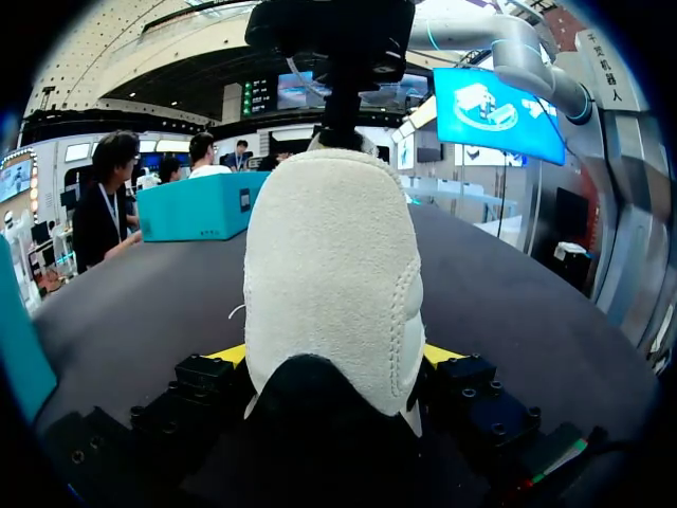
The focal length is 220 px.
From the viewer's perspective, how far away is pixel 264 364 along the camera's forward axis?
0.066 meters

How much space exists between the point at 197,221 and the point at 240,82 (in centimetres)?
797.5

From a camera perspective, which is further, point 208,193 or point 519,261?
point 208,193

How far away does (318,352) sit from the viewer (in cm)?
6.1

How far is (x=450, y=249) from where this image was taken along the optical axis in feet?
1.255

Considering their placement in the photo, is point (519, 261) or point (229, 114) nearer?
point (519, 261)

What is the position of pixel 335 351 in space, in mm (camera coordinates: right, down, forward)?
(0, 27, 61)

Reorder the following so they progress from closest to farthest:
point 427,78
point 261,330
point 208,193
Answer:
1. point 261,330
2. point 208,193
3. point 427,78

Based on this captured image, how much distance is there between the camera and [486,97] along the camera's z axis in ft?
3.308

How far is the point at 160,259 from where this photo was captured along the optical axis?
321 mm

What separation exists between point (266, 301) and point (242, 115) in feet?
26.486

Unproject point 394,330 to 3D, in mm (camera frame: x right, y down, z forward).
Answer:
(17, 21, 63)

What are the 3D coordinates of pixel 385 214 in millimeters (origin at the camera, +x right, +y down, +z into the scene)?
(15, -13, 64)

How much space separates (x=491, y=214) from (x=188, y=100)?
27.734ft

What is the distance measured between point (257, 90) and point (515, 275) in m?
8.110

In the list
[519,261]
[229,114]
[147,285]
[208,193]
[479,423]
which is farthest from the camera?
[229,114]

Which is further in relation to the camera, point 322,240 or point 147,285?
point 147,285

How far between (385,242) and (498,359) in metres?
0.158

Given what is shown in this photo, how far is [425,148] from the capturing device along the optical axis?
5076 mm

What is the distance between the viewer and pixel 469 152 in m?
3.460

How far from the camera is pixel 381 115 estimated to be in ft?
19.953

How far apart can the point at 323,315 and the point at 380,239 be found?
2.7 centimetres

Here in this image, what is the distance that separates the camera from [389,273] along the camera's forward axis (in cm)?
6.4
